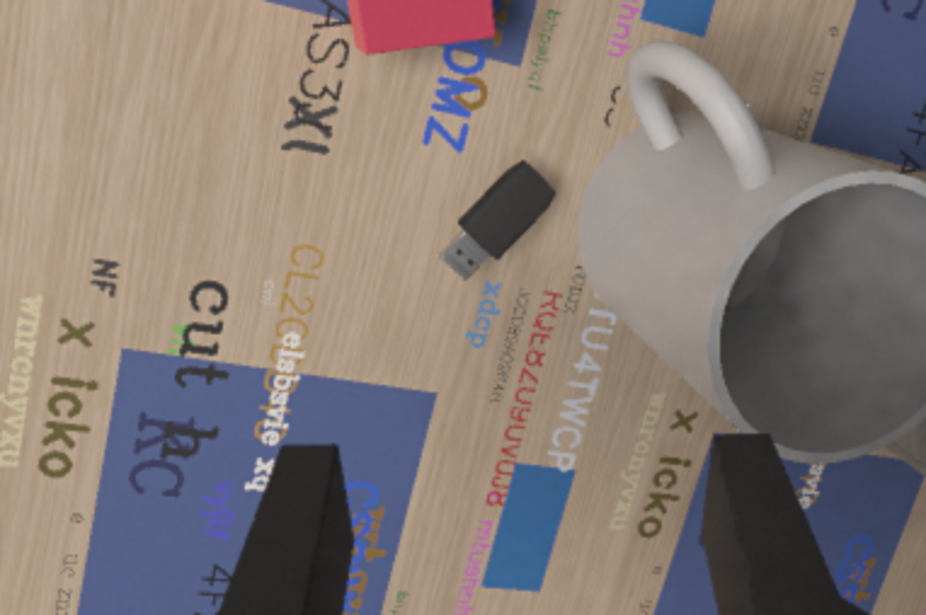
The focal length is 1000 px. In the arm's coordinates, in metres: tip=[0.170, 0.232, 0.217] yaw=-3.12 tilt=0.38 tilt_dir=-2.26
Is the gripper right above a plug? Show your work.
Plug: pixel (498, 219)
Spot straight below the gripper: (354, 173)
Error right in the image ≈ 0.044 m
Error up in the image ≈ -0.017 m
Image right, in the arm's axes = (cos(yaw), sin(yaw)) = (cos(-3.12), sin(-3.12)) = (-1.000, -0.022)
Image up, in the arm's axes = (-sin(yaw), cos(yaw)) = (0.022, -1.000)
Move = error right × image right + error up × image up = 0.044 × (-1.000, -0.022) + (-0.017) × (0.022, -1.000) = (-0.044, 0.016) m
Goal = tip + move = (0.170, 0.232) + (-0.044, 0.016) = (0.126, 0.248) m
Distance to move = √((-0.044)² + 0.016²) = 0.047 m
Lined up (within 0.02 m)? 0.047 ≥ 0.02, so no
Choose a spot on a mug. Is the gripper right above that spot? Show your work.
Mug: pixel (813, 291)
Spot straight below the gripper: (354, 173)
Error right in the image ≈ 0.145 m
Error up in the image ≈ -0.045 m
Image right, in the arm's axes = (cos(yaw), sin(yaw)) = (cos(-3.12), sin(-3.12)) = (-1.000, -0.022)
Image up, in the arm's axes = (-sin(yaw), cos(yaw)) = (0.022, -1.000)
Move = error right × image right + error up × image up = 0.145 × (-1.000, -0.022) + (-0.045) × (0.022, -1.000) = (-0.146, 0.042) m
Goal = tip + move = (0.170, 0.232) + (-0.146, 0.042) = (0.024, 0.274) m
Distance to move = √((-0.146)² + 0.042²) = 0.152 m
Lined up (within 0.02 m)? 0.152 ≥ 0.02, so no
